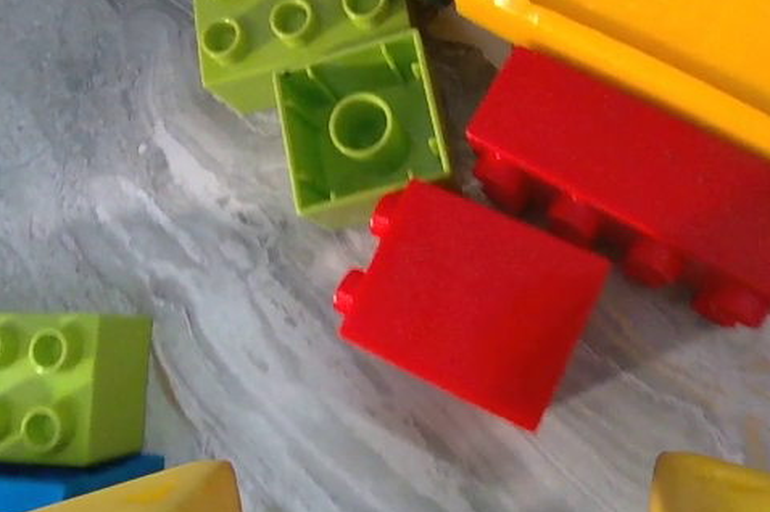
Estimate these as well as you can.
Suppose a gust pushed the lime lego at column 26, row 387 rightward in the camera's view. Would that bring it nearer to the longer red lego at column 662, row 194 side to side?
yes
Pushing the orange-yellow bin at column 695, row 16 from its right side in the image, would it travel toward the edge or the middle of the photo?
the middle
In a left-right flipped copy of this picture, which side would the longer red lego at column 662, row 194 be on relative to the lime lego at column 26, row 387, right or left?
left
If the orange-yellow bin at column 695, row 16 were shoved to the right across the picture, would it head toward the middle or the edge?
the edge
